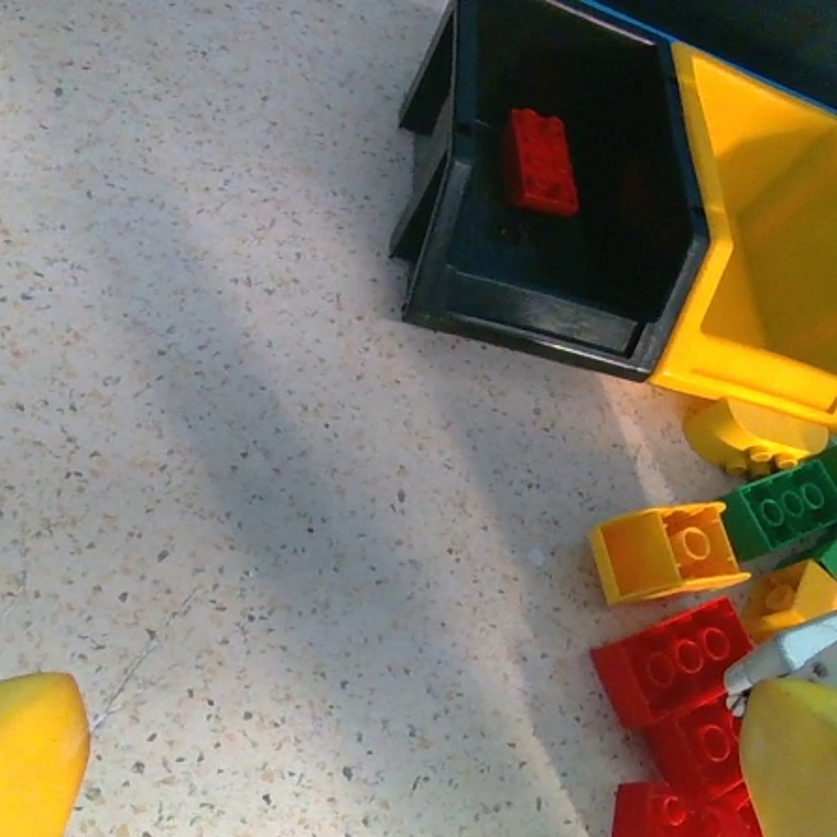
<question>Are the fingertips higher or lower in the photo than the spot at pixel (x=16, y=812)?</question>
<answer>Higher</answer>
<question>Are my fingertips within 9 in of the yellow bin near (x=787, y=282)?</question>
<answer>No</answer>
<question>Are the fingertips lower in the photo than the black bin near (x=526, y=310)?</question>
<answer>Yes</answer>
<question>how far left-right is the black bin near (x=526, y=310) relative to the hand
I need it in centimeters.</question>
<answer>right 4.8</answer>
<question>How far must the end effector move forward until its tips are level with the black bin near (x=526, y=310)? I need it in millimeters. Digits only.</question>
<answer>239</answer>
